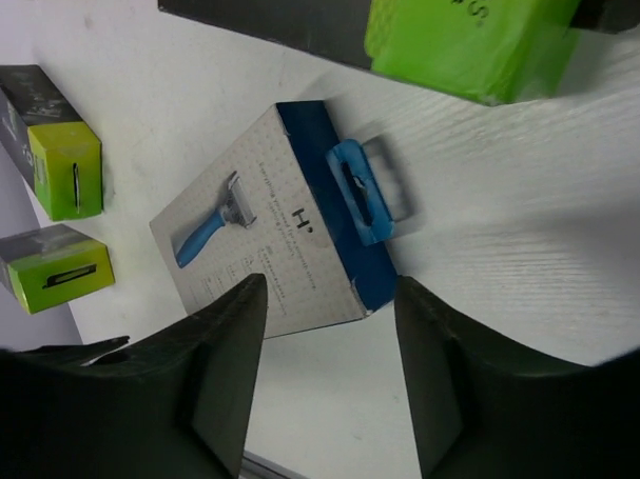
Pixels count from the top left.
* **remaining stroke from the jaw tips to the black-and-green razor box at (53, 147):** 24.2 cm
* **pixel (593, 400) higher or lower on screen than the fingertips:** lower
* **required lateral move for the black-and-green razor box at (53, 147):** left
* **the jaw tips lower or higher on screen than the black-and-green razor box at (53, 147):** lower
